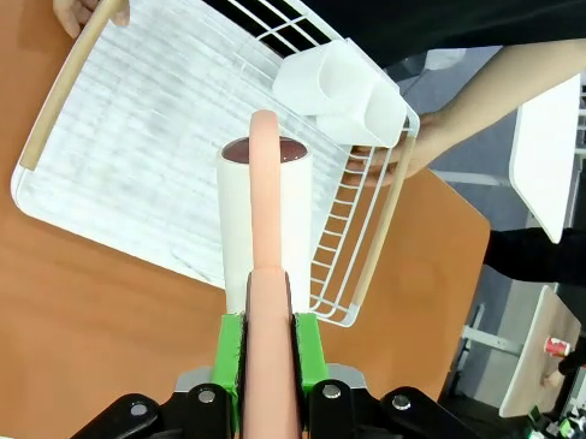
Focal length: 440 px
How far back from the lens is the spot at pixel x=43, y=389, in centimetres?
42.5
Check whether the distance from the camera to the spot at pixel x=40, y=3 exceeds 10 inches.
Yes.
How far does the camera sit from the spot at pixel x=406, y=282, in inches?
33.2
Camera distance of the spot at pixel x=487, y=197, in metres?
2.746
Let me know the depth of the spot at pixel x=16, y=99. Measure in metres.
0.379
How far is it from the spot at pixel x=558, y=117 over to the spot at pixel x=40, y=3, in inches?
60.6
